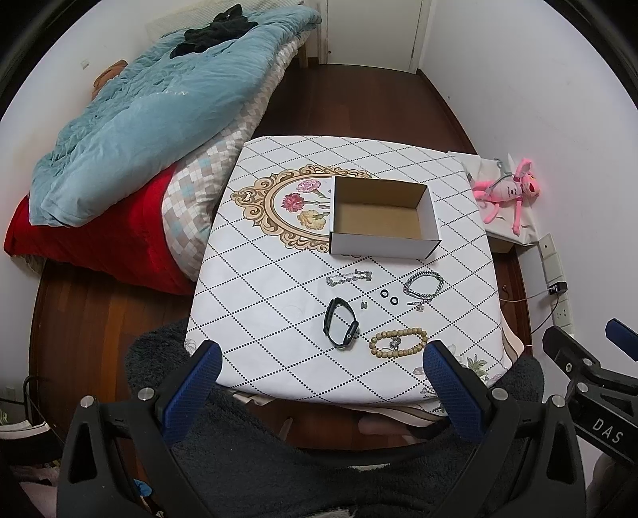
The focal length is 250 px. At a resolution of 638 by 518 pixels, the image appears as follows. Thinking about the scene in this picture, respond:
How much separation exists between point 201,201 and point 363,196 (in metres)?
0.350

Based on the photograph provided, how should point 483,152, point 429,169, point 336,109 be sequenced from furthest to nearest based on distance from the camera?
point 336,109 > point 483,152 > point 429,169

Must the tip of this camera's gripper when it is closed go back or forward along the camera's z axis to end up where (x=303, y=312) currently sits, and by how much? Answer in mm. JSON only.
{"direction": "forward", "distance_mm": 258}

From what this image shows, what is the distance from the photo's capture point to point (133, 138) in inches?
13.97

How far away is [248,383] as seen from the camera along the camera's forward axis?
342 mm

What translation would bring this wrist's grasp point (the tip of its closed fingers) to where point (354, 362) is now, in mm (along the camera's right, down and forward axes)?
(52, 107, 226)

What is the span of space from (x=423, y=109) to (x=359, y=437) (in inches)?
78.23

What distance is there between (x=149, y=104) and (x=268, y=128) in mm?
985

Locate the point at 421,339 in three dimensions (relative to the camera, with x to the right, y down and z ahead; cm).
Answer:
(16.6, 11.3, 36.8)

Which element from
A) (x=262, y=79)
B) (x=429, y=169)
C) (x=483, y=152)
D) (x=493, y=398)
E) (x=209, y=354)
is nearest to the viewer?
(x=493, y=398)

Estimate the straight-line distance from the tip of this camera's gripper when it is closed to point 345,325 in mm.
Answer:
258

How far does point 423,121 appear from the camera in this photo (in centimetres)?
132.5

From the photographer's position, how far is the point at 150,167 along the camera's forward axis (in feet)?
1.303

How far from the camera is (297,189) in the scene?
0.487m

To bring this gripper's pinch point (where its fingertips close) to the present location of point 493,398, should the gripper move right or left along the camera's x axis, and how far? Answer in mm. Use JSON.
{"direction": "right", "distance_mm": 60}

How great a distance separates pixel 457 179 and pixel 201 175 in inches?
24.25

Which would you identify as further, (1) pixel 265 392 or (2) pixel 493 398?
(1) pixel 265 392

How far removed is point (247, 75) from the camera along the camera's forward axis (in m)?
0.537

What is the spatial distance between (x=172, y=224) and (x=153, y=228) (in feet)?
0.180

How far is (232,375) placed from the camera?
346 mm

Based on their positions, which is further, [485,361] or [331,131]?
[331,131]

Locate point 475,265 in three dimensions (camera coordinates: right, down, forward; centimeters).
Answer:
(30.9, -1.1, 41.8)

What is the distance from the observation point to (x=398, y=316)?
0.385 meters

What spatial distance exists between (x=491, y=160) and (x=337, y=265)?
101.7 centimetres

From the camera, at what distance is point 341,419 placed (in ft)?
2.262

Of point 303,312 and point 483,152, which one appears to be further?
point 483,152

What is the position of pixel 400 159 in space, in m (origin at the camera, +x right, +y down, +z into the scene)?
(0.192, -0.269, 0.528)
